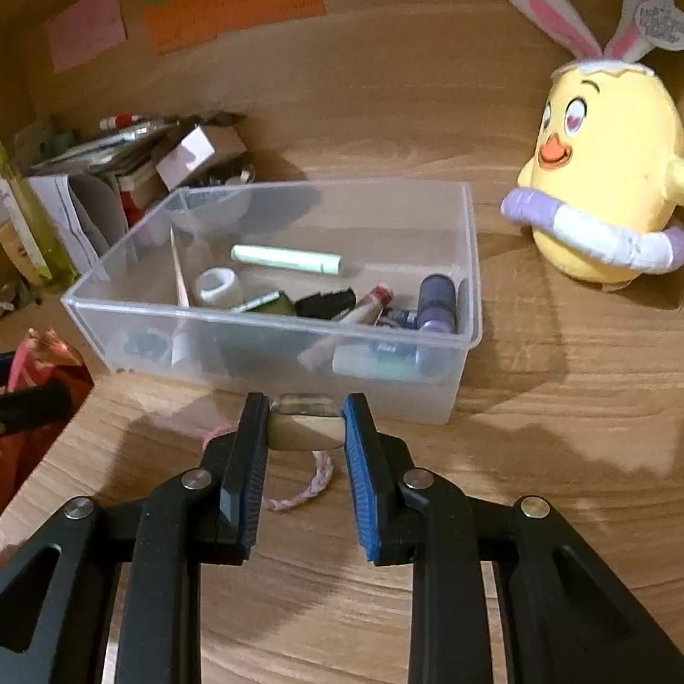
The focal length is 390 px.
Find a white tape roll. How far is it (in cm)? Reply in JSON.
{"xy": [219, 289], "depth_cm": 28.7}
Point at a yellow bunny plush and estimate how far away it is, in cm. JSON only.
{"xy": [606, 176], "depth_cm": 17.9}
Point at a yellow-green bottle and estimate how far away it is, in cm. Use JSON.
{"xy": [49, 258], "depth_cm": 38.9}
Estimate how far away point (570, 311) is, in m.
0.24
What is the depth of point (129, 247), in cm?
28.6
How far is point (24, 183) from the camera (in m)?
0.34
